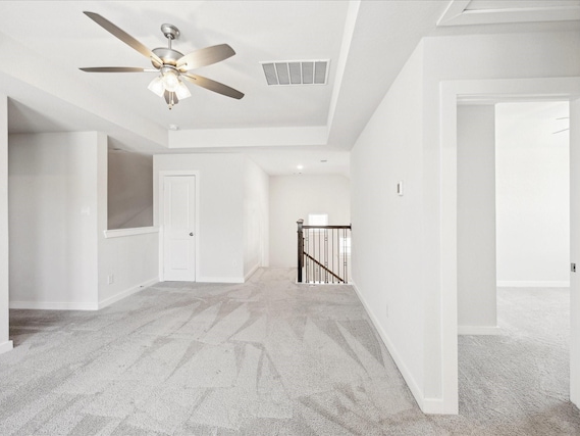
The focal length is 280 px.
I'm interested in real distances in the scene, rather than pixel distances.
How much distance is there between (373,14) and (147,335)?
3.40 meters

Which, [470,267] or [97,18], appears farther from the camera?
[470,267]

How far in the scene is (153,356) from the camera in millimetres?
2500

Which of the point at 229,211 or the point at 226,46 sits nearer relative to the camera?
the point at 226,46

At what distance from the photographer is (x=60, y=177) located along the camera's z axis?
3881 millimetres

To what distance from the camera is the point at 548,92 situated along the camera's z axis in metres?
1.77

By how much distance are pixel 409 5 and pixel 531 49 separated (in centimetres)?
93

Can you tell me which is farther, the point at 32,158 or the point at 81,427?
the point at 32,158

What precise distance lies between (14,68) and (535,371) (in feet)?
16.2

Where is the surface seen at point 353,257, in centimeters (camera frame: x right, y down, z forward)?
(112, 71, 498)

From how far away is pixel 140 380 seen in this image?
2.14 metres

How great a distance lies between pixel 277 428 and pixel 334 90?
301 cm

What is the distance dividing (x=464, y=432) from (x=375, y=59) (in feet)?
8.15

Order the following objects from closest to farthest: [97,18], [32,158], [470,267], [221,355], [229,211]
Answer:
[97,18] < [221,355] < [470,267] < [32,158] < [229,211]

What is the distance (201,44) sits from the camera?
2.37 meters

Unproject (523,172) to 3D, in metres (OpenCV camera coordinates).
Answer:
(4.23, -0.83, 5.10)

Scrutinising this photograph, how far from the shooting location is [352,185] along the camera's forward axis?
5.08 m

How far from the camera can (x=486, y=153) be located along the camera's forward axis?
3.00 metres

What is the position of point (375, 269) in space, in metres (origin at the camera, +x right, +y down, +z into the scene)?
(0.98, 0.59, 3.23)

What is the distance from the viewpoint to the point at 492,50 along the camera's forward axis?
1.79 meters

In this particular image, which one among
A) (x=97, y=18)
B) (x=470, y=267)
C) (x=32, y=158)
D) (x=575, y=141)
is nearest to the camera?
(x=97, y=18)

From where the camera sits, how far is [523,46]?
1783 millimetres

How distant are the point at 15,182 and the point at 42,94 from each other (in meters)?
2.05
